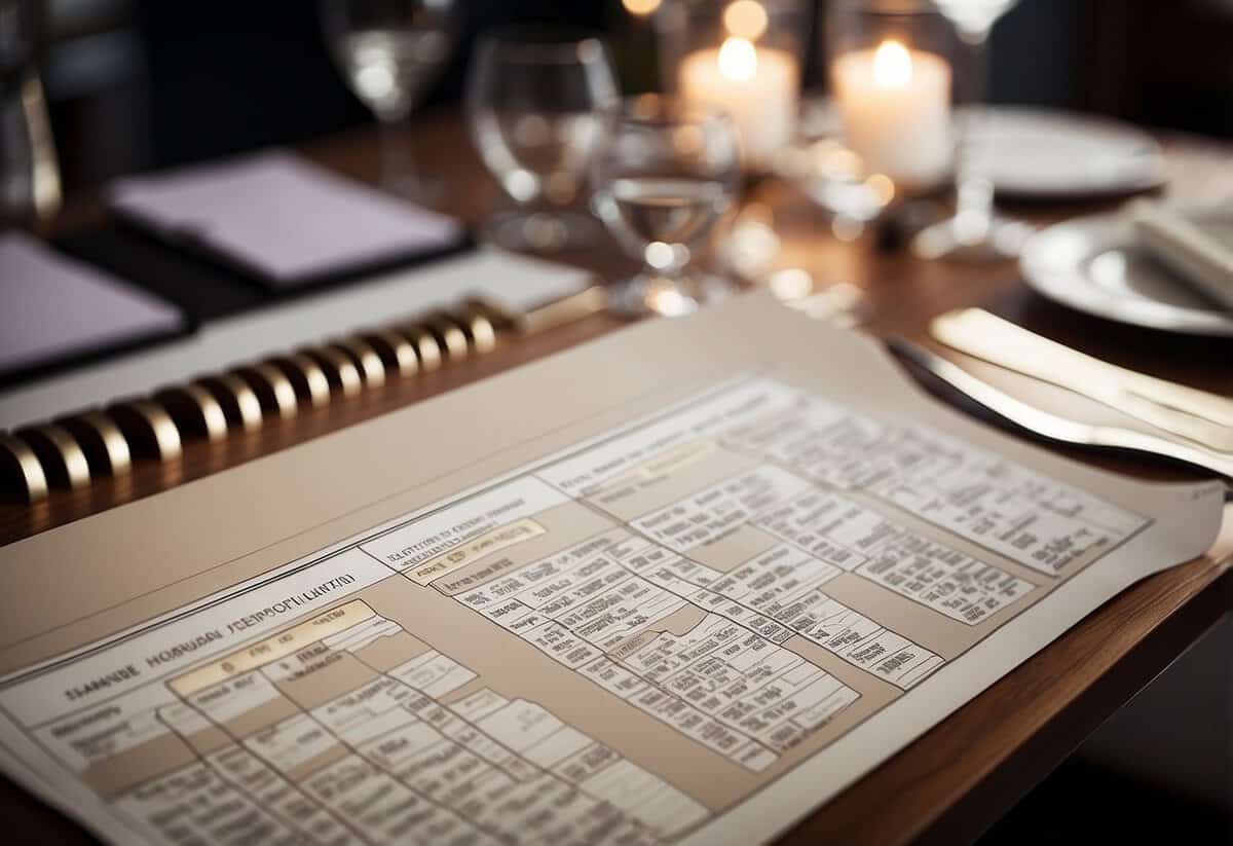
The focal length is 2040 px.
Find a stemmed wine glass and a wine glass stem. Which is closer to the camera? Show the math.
Stemmed wine glass: pixel (540, 127), depth ≈ 119.3 cm
Wine glass stem: pixel (968, 135), depth ≈ 135.0 cm
Comparison: 119.3 < 135.0
Closer: stemmed wine glass
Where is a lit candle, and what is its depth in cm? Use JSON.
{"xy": [896, 112], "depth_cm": 119.4}
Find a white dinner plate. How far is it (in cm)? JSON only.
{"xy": [1066, 153], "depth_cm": 135.7}
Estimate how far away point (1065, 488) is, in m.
0.94
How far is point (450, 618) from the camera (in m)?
0.84
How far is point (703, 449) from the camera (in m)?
0.95
